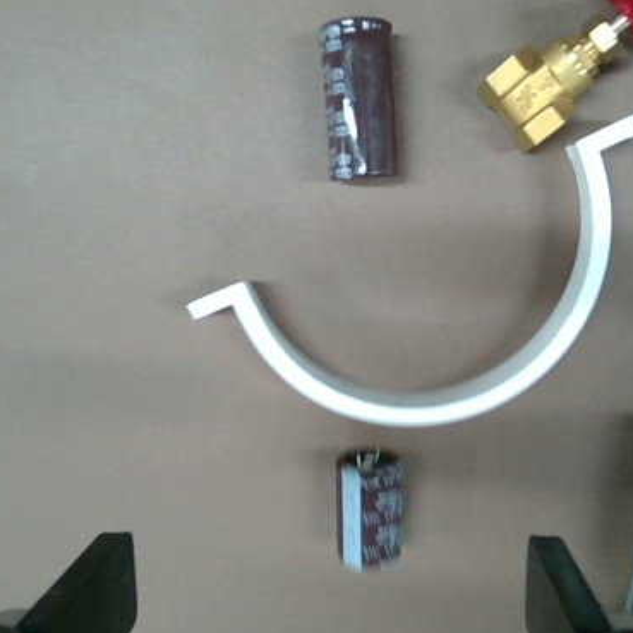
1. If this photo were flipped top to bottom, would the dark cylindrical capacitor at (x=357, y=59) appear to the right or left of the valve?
left
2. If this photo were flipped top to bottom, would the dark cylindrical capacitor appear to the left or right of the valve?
left
